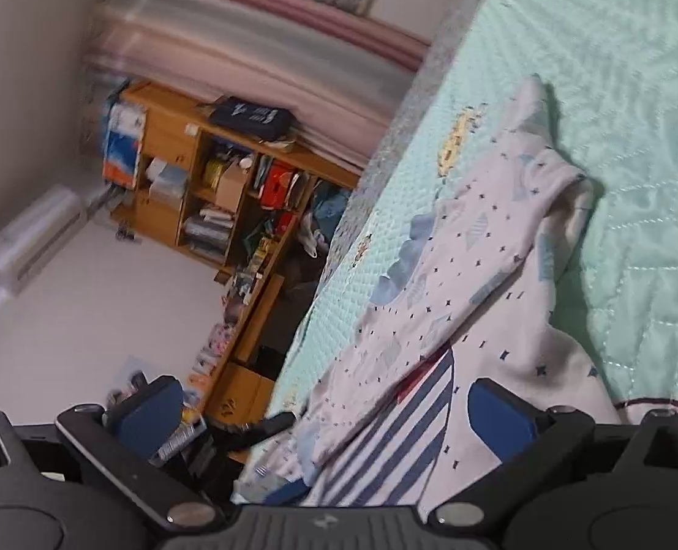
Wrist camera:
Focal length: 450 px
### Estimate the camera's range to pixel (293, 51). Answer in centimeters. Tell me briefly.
Pixel (293, 51) is at a depth of 225 cm.

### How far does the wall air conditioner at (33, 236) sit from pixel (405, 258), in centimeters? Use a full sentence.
A straight line from pixel (405, 258) to the wall air conditioner at (33, 236) would be 270 cm long.

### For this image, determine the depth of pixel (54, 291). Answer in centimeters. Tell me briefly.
Pixel (54, 291) lies at roughly 235 cm from the camera.

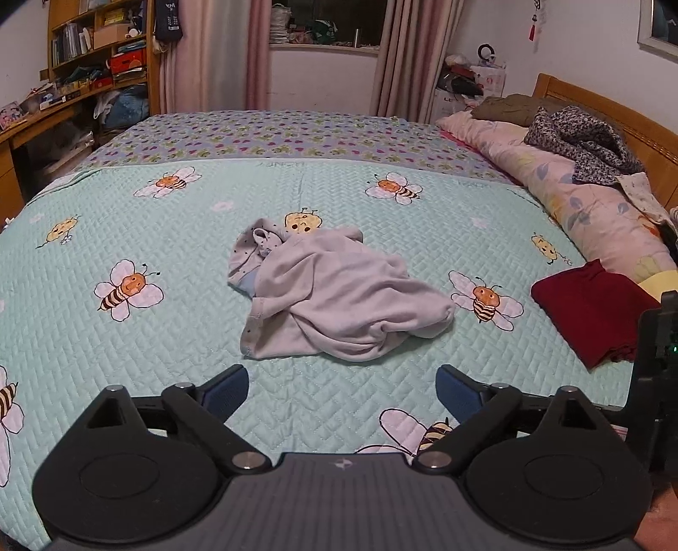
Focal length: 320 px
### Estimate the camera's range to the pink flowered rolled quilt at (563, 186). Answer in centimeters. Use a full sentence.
The pink flowered rolled quilt at (563, 186) is at a depth of 72 cm.

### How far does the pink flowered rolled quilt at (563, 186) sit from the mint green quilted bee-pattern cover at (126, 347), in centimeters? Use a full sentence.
A straight line from the mint green quilted bee-pattern cover at (126, 347) to the pink flowered rolled quilt at (563, 186) would be 107 cm long.

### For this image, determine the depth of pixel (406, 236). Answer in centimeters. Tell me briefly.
Pixel (406, 236) lies at roughly 60 cm from the camera.

